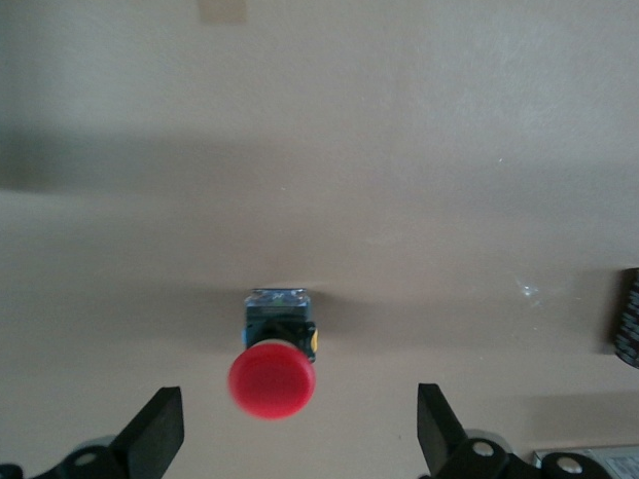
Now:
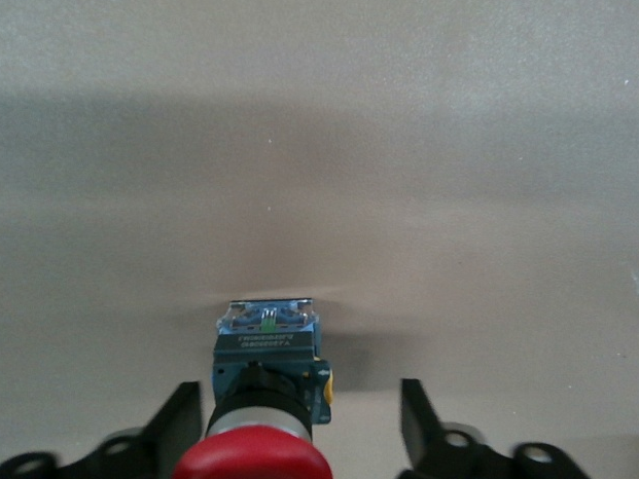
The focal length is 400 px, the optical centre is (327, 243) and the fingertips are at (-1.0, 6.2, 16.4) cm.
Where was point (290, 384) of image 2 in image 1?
[291, 335]
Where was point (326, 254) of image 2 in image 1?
[315, 259]
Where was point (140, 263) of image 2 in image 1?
[190, 260]
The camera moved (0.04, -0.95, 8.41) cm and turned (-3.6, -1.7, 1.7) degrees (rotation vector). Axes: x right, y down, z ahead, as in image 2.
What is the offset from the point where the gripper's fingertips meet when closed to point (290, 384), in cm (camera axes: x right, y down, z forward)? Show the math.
Match in image 1: (291, 335)
Lens distortion: small
With the camera's turn undone = (291, 335) rotated by (3.6, 1.7, -1.7) degrees = (306, 310)
Parallax in y = 310 - 384 = -74 px
Pixels from centre = 310 - 243 = 67 px
Depth = (focal length * move down - pixels from centre * move ahead) / parallax = (400 * (-0.95) - 67 * 8.41) / (-74) = (-380 - 563.47) / (-74) = -943.47 / (-74) = 12.7 cm
Right of the camera = (x - centre x) * depth / focal length = (290 - 327) * 12.7 / 400 = -1.2 cm
Down from the camera = (y - centre y) * depth / focal length = (384 - 243) * 12.7 / 400 = 4.5 cm
From the fingertips = (right, down, depth) - fingertips = (-1.2, 4.5, 12.7) - (-1.0, 6.2, 16.4) = (-0.2, -1.7, -3.7) cm
Would the fingertips close on that exact spot? no
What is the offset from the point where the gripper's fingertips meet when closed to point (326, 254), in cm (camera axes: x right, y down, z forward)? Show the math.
Match in image 1: (315, 259)
Lens distortion: small
With the camera's turn undone = (315, 259) rotated by (3.6, 1.7, -1.7) degrees = (327, 234)
Parallax in y = 234 - 254 = -20 px
Pixels from centre = 234 - 243 = -9 px
Depth = (focal length * move down - pixels from centre * move ahead) / parallax = (400 * (-0.95) - (-9) * 8.41) / (-20) = (-380 - (-75.69)) / (-20) = -304.31 / (-20) = 15.2 cm
Right of the camera = (x - centre x) * depth / focal length = (326 - 327) * 15.2 / 400 = 0.0 cm
Down from the camera = (y - centre y) * depth / focal length = (254 - 243) * 15.2 / 400 = 0.4 cm
From the fingertips = (right, down, depth) - fingertips = (0.0, 0.4, 15.2) - (-1.0, 6.2, 16.4) = (1.0, -5.8, -1.2) cm
Would the fingertips close on that exact spot? no
